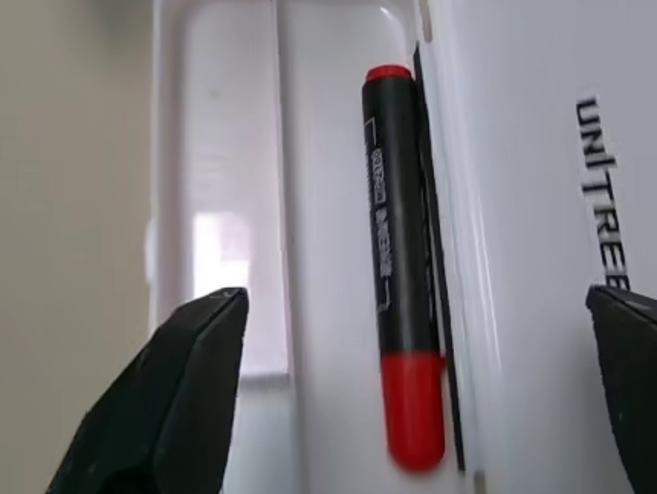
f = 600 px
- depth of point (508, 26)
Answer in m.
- 0.18 m.
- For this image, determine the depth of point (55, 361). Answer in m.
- 0.18 m.
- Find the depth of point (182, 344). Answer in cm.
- 10 cm.
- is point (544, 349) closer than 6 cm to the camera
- No.
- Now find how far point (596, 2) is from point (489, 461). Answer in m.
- 0.12 m.
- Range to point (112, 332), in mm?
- 180 mm.
